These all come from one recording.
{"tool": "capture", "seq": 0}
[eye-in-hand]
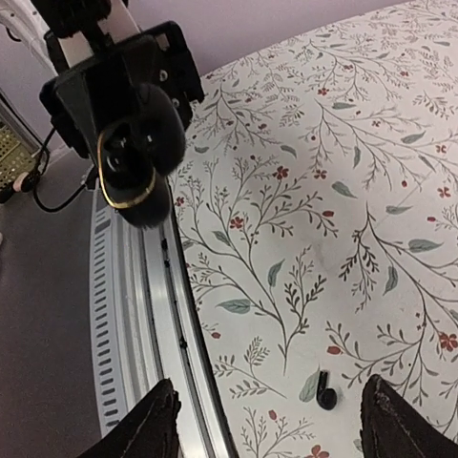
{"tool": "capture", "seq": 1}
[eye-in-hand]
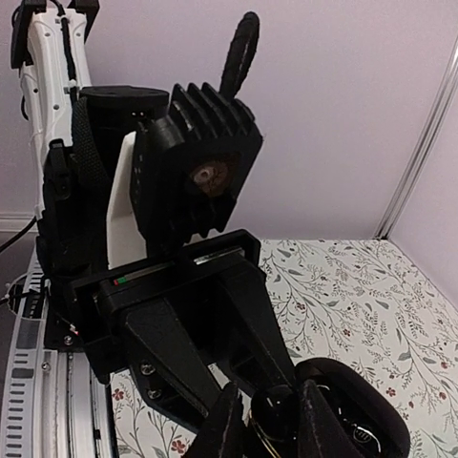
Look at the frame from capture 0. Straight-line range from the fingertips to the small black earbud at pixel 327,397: 145 mm.
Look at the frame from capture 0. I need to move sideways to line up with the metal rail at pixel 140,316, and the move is 128 mm left.
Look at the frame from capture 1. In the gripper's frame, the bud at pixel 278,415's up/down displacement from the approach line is 8 mm down.
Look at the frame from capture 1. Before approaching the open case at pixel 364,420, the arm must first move 31 mm right and 8 mm down.
